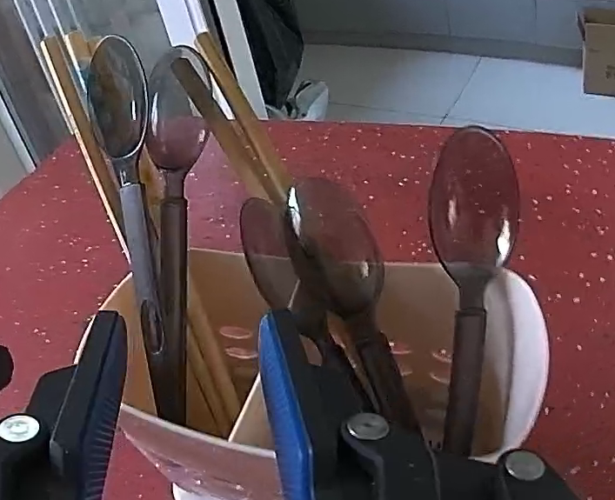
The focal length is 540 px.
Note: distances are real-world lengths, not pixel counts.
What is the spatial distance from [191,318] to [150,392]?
0.034 meters

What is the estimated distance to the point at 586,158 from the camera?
42.6cm

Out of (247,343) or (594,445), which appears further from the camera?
(594,445)

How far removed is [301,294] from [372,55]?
78.58 inches

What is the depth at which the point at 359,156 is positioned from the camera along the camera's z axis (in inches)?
19.45

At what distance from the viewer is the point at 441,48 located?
191.1cm

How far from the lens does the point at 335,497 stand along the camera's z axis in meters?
0.075

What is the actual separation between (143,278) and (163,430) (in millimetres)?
61

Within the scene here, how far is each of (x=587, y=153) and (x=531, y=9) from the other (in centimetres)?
149.0

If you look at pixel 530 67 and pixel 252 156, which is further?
pixel 530 67

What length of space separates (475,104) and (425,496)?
169.8 cm

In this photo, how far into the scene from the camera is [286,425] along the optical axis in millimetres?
91

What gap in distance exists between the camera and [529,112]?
59.92 inches

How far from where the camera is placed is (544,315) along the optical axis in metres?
0.319

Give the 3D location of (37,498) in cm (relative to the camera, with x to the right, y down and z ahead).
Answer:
(-3.7, 3.8, 6.6)

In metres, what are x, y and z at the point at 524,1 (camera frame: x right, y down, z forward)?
(0.794, -0.814, 1.608)

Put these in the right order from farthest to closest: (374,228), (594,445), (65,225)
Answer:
(65,225) > (374,228) > (594,445)

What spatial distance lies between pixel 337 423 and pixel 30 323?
0.376m

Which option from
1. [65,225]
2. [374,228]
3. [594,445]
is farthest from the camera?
[65,225]

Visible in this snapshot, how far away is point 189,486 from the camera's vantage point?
21.3 cm

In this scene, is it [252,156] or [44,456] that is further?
[252,156]

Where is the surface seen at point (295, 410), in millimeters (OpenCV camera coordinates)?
(-1, 28, 91)

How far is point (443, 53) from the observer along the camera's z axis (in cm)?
191.8
